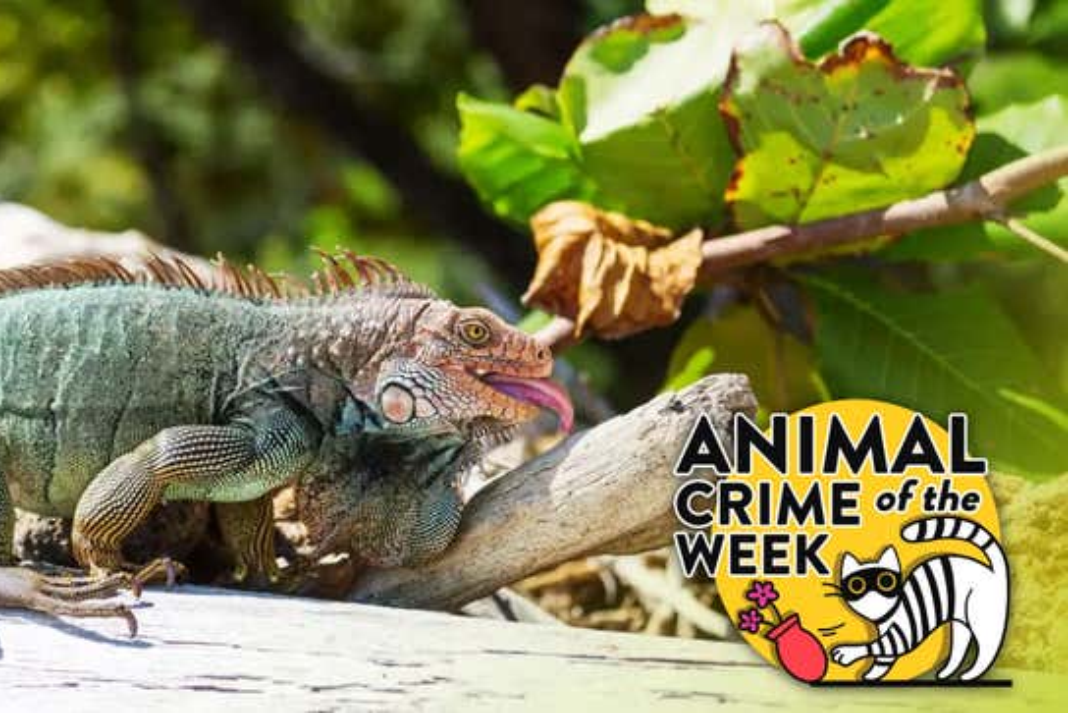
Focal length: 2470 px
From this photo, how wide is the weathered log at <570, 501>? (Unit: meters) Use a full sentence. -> The physical width of the weathered log at <570, 501> comes out to 0.06 m.
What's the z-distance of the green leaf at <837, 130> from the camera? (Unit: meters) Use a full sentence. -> The green leaf at <837, 130> lies at roughly 1.49 m from the camera.
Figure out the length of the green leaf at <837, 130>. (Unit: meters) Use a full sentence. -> Physically, the green leaf at <837, 130> is about 0.14 m in length.
